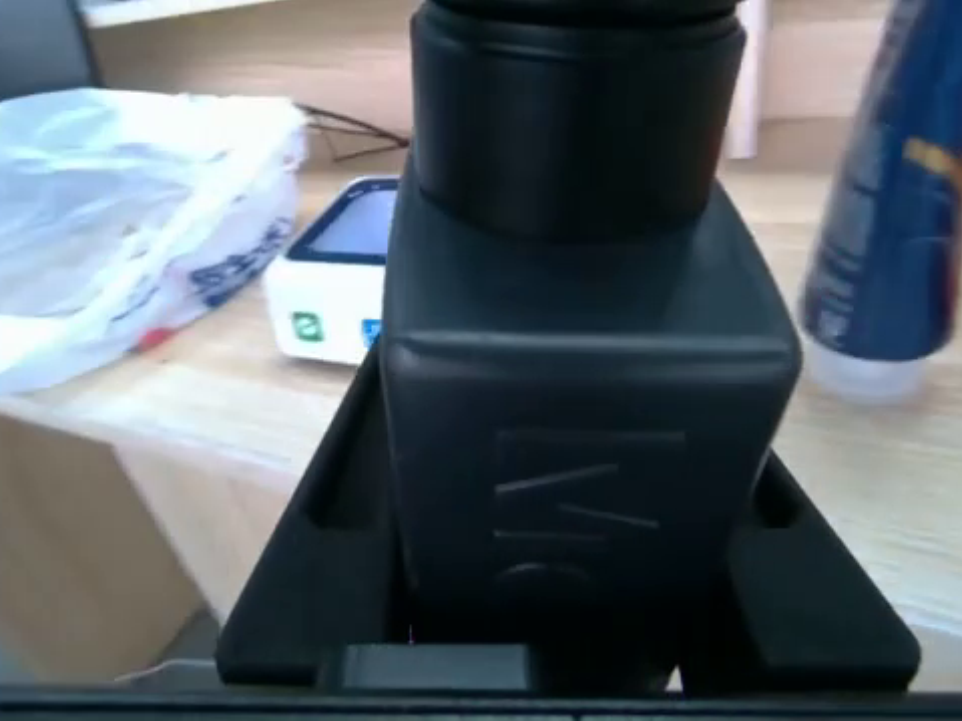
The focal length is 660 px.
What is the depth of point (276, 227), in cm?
49.1
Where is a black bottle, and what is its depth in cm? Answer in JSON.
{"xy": [593, 350], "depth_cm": 5.6}
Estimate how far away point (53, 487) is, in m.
1.064
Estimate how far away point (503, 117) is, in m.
0.058
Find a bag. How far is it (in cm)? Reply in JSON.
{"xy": [63, 217], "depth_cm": 55.7}
